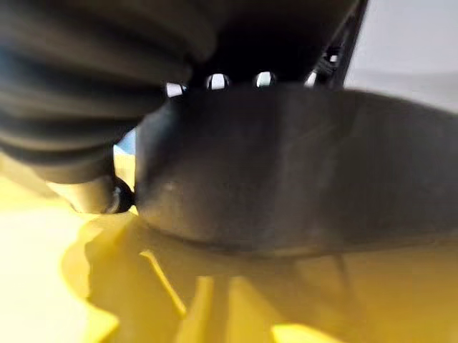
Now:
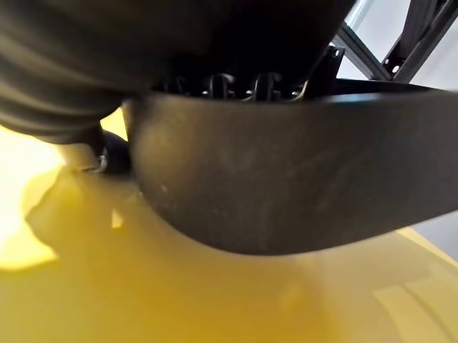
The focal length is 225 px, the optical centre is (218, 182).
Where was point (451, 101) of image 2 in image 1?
on the gripper
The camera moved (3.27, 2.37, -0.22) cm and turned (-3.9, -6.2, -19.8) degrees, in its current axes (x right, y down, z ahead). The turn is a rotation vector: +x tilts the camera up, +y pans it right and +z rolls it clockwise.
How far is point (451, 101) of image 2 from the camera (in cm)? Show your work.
Same point in image 1: it moves with the camera, so can't triangulate
Depth by eye: about 6.3 cm
